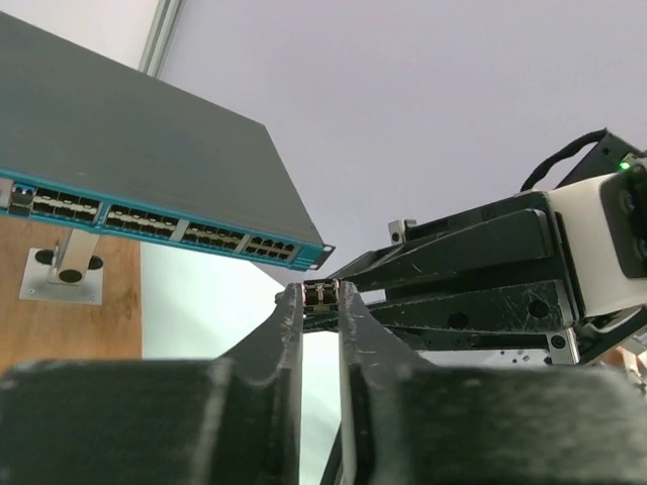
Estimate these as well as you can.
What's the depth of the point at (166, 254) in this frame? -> The camera sees the point at (166, 254) at a depth of 0.746 metres.
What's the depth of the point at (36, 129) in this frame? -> The camera sees the point at (36, 129) at a depth of 0.330 metres.
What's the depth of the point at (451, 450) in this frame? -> The camera sees the point at (451, 450) at a depth of 0.030 metres.
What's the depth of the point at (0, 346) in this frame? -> The camera sees the point at (0, 346) at a depth of 0.466 metres.
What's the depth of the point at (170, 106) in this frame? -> The camera sees the point at (170, 106) at a depth of 0.505 metres.
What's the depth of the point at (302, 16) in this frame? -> The camera sees the point at (302, 16) at a depth of 0.700 metres.
